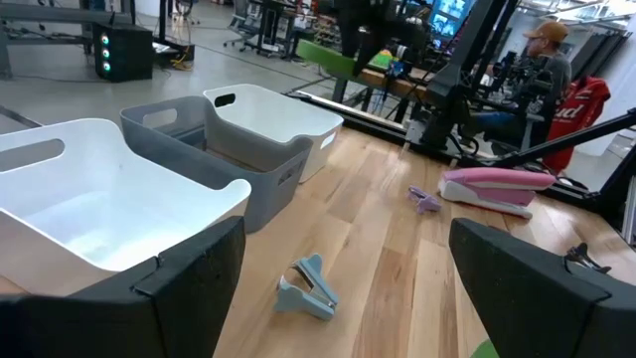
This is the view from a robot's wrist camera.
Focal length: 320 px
What depth does the camera see the surface at (31, 167) at, in cm? Leave out the unit.
28
checking depth order, the surface at (238, 117) or the surface at (396, 28) nearer the camera?
surface at (396, 28)
Who is nearer to the camera, the surface at (512, 309) or the surface at (131, 136)?
surface at (512, 309)
Report the point-to-point distance between the surface at (131, 136) and the surface at (396, 28). Use cm. Leave out the unit.
38
Which sits closer to the camera, the surface at (124, 76) or the surface at (182, 53), in this frame?
surface at (124, 76)
how far away is the surface at (182, 53) from the surface at (124, 76)
Use cm. Leave out the unit.
115
